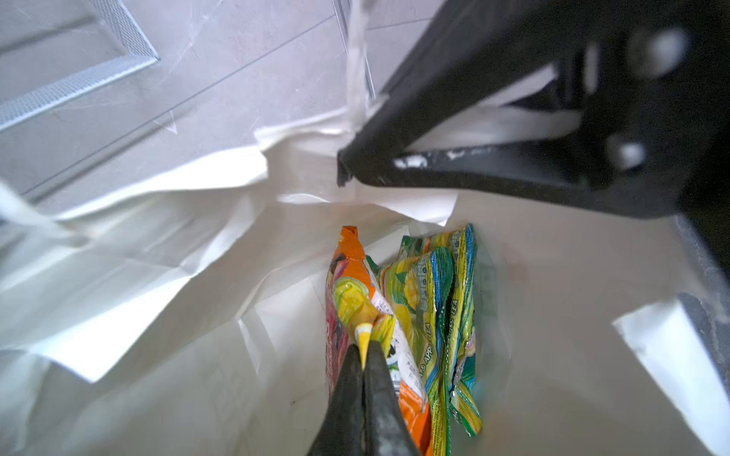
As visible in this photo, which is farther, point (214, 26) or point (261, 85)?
point (261, 85)

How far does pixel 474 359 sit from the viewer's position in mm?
183

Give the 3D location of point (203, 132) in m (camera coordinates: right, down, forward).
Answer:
(-0.286, -0.138, 0.452)

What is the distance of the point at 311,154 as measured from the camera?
0.084 metres

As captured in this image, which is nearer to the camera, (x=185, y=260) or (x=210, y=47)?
(x=185, y=260)

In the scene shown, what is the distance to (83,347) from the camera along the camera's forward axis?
75mm

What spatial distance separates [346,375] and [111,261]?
73mm

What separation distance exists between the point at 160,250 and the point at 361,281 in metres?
0.071

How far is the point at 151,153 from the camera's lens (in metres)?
0.406

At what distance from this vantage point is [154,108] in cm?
39.5

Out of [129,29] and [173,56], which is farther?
[173,56]

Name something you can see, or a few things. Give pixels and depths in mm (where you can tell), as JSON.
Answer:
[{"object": "orange-red packet", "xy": [352, 257]}, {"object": "paper bag", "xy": [165, 244], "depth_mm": 79}]

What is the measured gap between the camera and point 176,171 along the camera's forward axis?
0.063 metres

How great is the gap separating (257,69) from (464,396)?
56.7 centimetres

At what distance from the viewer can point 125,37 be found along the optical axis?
32.1 centimetres

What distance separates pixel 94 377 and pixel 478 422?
197 millimetres

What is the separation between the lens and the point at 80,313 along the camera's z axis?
0.240 ft

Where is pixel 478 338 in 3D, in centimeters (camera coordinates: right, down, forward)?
(8.5, 8.6, 19.1)
